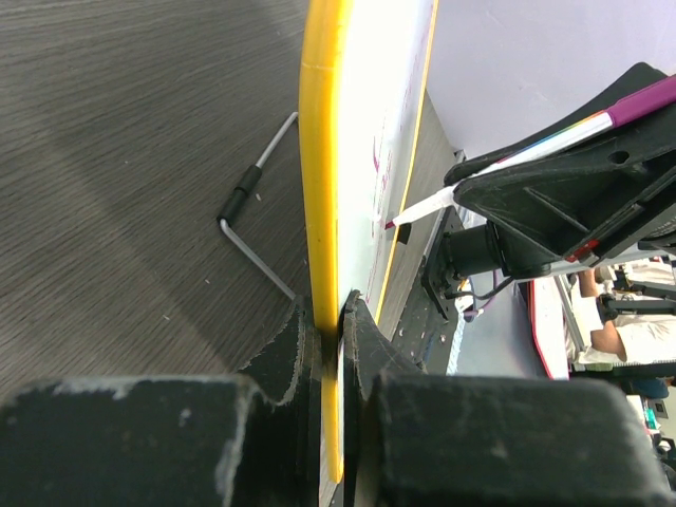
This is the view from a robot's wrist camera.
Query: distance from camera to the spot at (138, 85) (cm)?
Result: 23.7
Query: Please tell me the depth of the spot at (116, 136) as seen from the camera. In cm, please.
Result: 21.9
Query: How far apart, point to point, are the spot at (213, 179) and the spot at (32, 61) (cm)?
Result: 10.6
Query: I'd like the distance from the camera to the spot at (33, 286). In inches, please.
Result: 6.8
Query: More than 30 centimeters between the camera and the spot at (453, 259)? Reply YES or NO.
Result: YES
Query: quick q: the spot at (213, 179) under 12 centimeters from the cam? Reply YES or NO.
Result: NO
